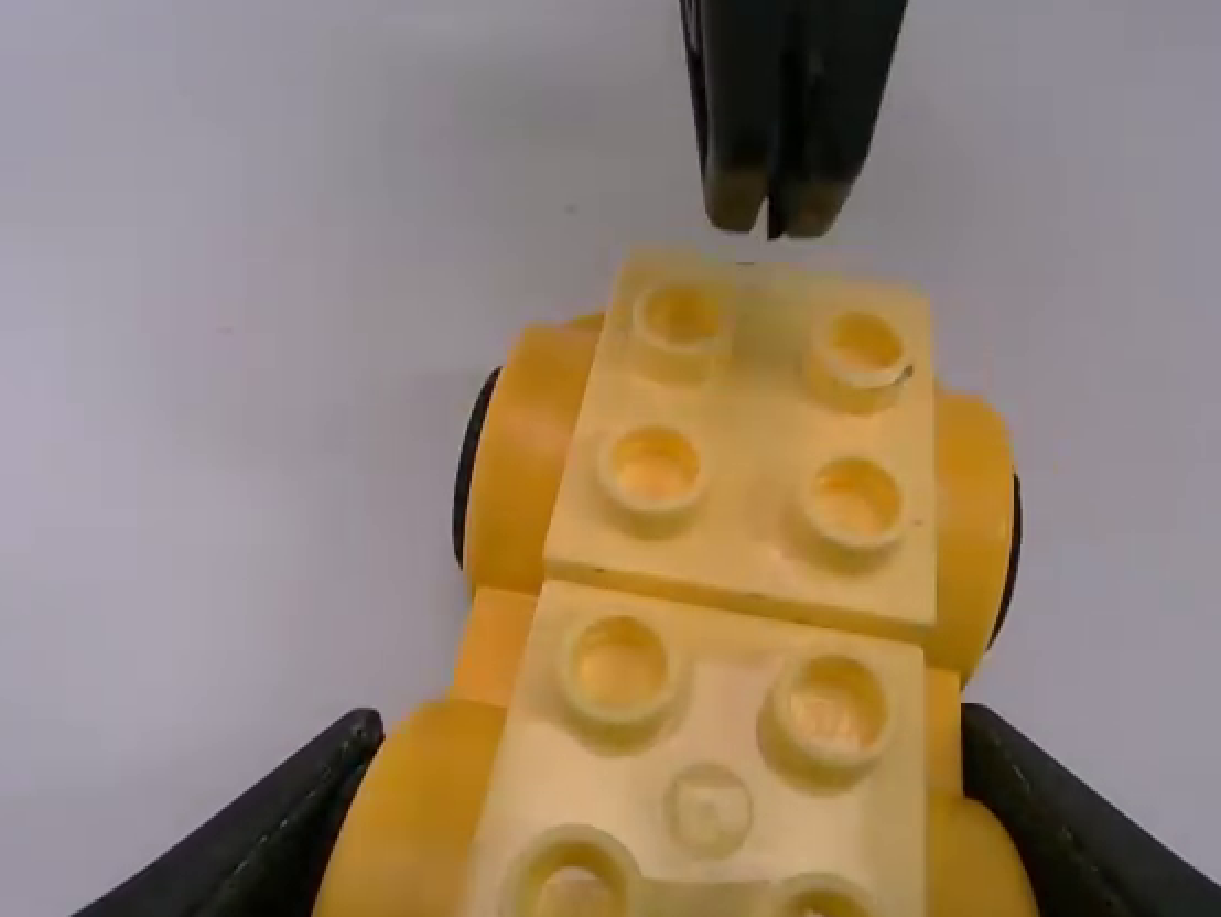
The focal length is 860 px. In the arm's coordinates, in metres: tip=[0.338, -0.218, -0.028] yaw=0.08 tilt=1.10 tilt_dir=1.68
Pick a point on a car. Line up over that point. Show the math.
Car: pixel (743, 607)
Where the gripper would land: (653, 759)
Gap right in the image: about 0.010 m
Gap up in the image: about 0.002 m
Image right, in the arm's axes = (cos(yaw), sin(yaw)) = (cos(0.08), sin(0.08)) = (0.997, 0.080)
Image up, in the arm's axes = (-sin(yaw), cos(yaw)) = (-0.080, 0.997)
Move = gap right * image right + gap up * image up = 0.010 * (0.997, 0.080) + 0.002 * (-0.080, 0.997) = (0.010, 0.003) m
Target = tip + move = (0.338, -0.218) + (0.010, 0.003) = (0.348, -0.215) m
Distance to move = sqrt(0.010^2 + 0.003^2) = 0.010 m
Lined up to begin with (within 0.02 m)? 0.010 < 0.02, so yes
